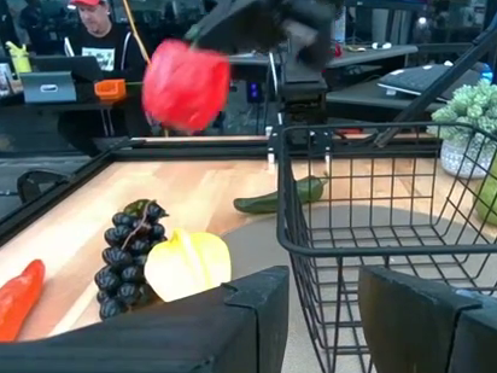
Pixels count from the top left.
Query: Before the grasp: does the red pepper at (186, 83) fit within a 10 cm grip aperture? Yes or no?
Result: Yes
